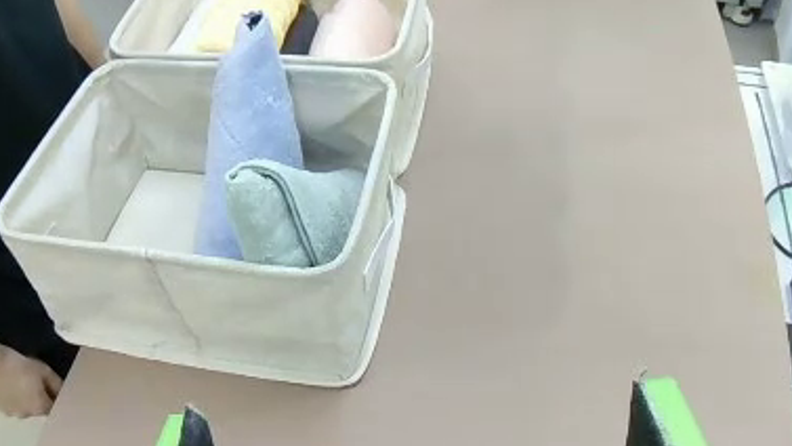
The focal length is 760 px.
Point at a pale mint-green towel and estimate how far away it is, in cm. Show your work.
Location: (290, 215)
Edge pixels: (285, 266), (297, 168)
Span in the image = √((297 - 285)² + (266 - 168)²) = 99 px
True span ≈ 6.6 cm
Depth = focal length · true span / span in the image = 760 · 6.6 / 99 = 50.7 cm
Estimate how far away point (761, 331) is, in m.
0.568
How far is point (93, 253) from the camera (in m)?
0.512
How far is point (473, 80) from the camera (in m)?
0.816
